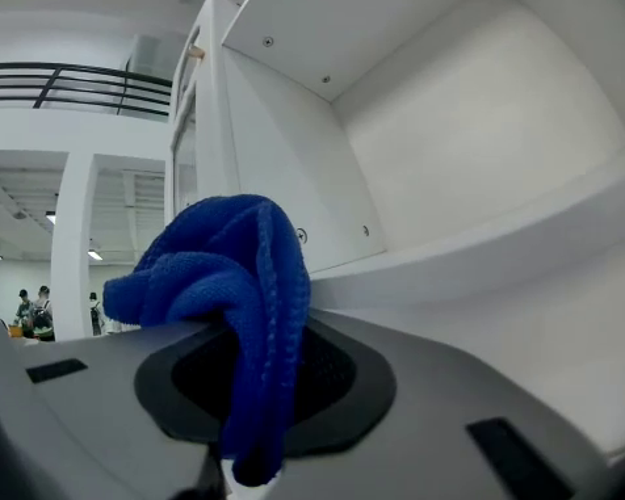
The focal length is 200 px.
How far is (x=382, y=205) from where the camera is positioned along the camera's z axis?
0.310 meters

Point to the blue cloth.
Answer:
[227,269]

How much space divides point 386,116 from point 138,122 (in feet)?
6.498

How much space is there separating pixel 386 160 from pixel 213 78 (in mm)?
270

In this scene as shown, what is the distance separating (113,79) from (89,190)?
1.472 metres

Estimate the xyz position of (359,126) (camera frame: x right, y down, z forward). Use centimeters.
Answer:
(9.1, -21.2, 30.9)

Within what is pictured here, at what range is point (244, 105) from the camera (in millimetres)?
162

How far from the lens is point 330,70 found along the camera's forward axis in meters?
0.252

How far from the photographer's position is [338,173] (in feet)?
0.849

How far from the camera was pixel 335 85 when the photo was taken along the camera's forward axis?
0.289m

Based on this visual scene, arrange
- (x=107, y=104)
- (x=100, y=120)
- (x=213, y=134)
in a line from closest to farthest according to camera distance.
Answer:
(x=213, y=134)
(x=100, y=120)
(x=107, y=104)

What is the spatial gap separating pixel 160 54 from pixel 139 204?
6.965 ft

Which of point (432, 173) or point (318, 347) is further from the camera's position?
point (432, 173)

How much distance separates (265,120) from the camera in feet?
0.590

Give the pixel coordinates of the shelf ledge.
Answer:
(507, 232)

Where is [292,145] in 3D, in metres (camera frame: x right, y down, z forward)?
(-0.020, -0.117, 0.201)

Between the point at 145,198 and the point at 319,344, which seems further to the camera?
the point at 145,198

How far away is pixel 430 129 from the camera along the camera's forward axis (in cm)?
24.1

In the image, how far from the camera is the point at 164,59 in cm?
136.2
